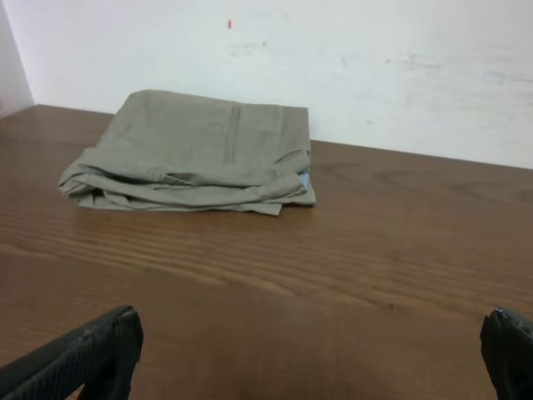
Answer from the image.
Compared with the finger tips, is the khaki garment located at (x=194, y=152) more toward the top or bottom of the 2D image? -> top
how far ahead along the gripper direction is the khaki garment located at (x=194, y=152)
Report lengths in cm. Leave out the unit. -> 38.8
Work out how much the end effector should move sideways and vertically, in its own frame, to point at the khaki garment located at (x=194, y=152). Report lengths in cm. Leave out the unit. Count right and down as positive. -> [-16.0, 8.4]
